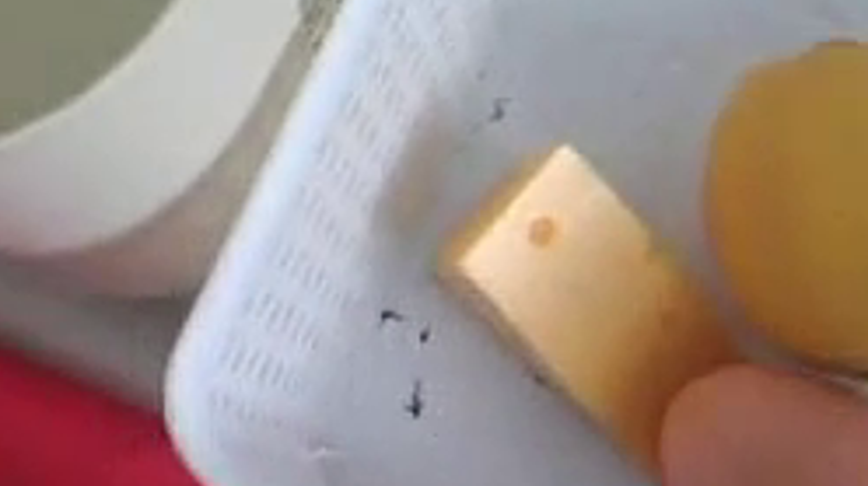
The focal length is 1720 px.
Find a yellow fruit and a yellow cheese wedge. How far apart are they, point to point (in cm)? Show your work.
Yellow fruit: pixel (866, 173), depth ≈ 30.7 cm
Yellow cheese wedge: pixel (561, 263), depth ≈ 33.2 cm
Gap across the image ≈ 5.3 cm
Depth gap = 33.2 - 30.7 = 2.5 cm
Distance = √(gap across the image² + depth gap²) = √(5.3² + 2.5²) = 5.9 cm
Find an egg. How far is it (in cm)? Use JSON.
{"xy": [754, 435], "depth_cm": 32.1}
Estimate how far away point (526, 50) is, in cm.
38.4
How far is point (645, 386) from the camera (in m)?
0.339
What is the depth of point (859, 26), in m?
0.369
